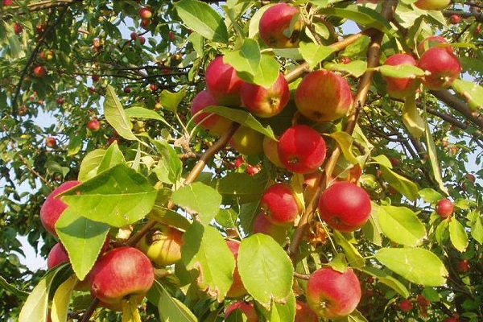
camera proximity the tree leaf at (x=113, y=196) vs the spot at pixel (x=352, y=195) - the tree leaf at (x=113, y=196)
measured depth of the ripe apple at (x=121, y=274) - 68.8cm
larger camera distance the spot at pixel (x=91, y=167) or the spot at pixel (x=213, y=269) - the spot at pixel (x=91, y=167)
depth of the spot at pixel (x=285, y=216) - 78.0cm
